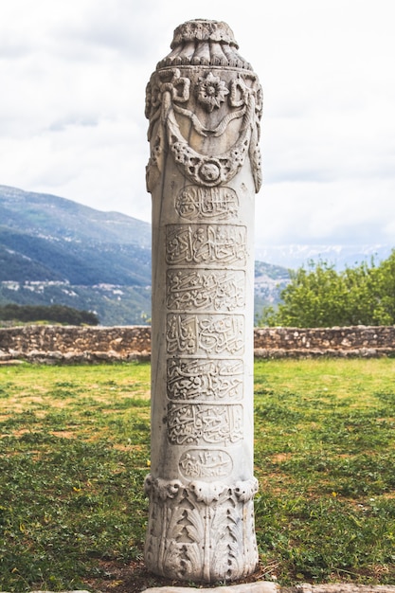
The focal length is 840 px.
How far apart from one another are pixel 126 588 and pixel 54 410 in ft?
24.8

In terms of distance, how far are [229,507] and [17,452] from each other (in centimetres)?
461

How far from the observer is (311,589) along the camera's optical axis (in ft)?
16.1

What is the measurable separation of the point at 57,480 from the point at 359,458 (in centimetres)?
314

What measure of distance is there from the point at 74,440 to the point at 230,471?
4.96 metres

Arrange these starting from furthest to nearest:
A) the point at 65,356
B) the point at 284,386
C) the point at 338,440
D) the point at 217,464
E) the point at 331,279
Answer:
the point at 331,279
the point at 65,356
the point at 284,386
the point at 338,440
the point at 217,464

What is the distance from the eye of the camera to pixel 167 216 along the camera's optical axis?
543cm

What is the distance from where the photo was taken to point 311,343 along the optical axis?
20.4 metres

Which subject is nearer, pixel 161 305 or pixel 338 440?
pixel 161 305

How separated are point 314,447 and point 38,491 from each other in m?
3.39

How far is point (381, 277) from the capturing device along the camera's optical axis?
3797cm

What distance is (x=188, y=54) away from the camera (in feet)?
17.9

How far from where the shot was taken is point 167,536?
5281 mm

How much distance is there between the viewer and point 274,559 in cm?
566

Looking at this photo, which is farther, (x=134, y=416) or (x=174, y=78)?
(x=134, y=416)

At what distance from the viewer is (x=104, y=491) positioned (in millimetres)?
7488

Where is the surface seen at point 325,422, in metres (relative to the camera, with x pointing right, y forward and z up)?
(1.70, 11.18, -1.67)

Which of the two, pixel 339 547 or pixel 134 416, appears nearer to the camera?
pixel 339 547

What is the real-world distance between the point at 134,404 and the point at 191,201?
822 cm

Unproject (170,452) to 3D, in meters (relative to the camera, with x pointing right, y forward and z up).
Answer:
(-0.17, 5.34, -0.99)

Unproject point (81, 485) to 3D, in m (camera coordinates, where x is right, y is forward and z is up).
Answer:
(-1.06, 7.73, -1.74)

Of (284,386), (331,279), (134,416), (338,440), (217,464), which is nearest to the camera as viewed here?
(217,464)

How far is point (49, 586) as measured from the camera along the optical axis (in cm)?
513
